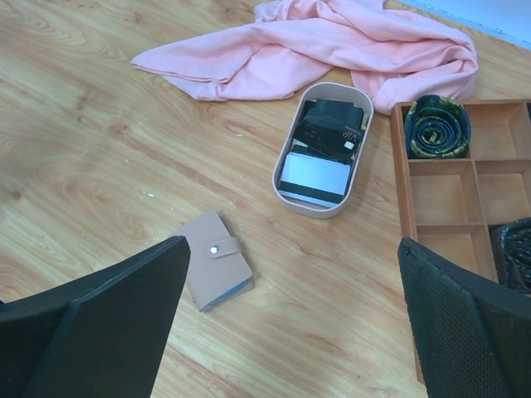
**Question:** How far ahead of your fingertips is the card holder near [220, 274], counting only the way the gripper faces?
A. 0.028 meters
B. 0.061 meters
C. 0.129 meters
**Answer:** C

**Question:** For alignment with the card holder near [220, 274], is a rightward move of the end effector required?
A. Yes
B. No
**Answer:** B

